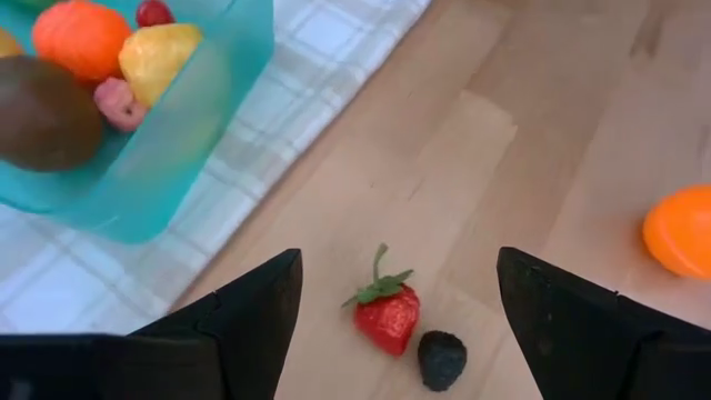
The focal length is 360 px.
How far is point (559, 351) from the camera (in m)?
0.08
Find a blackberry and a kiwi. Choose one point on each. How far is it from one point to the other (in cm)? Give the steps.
Blackberry: pixel (441, 359), depth ≈ 16.9 cm
Kiwi: pixel (41, 111), depth ≈ 17.2 cm
Offset in the image plane ≈ 22.6 cm
Depth offset = 17.2 − 16.9 = 0.3 cm
Distance = √(offset in the image plane² + depth offset²) = √(22.6² + 0.3²) = 22.6 cm
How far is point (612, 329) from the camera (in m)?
0.06
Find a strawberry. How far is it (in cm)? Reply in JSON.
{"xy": [388, 317], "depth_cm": 16.6}
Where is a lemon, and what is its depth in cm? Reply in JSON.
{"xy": [158, 59], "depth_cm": 18.9}
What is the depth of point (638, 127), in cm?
25.9
